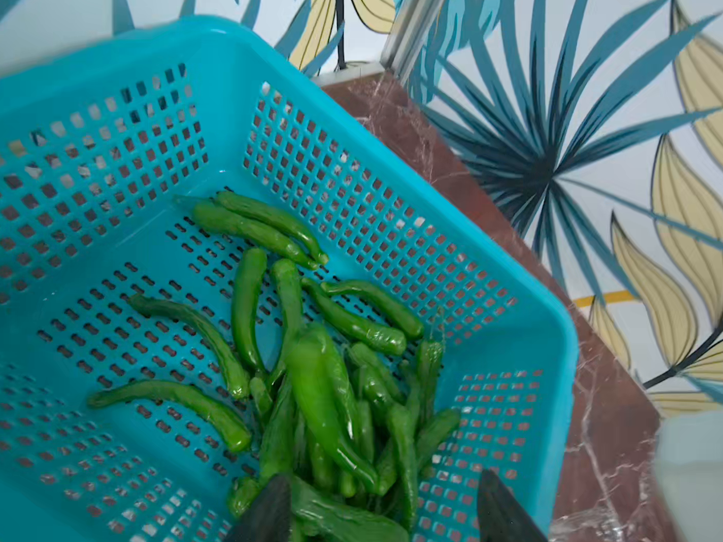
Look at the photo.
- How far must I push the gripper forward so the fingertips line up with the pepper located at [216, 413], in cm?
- 10.6 centimetres.
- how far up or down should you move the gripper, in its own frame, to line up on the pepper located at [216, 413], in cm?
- 8.2 centimetres down.
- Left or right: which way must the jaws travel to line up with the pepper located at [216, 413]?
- Left.
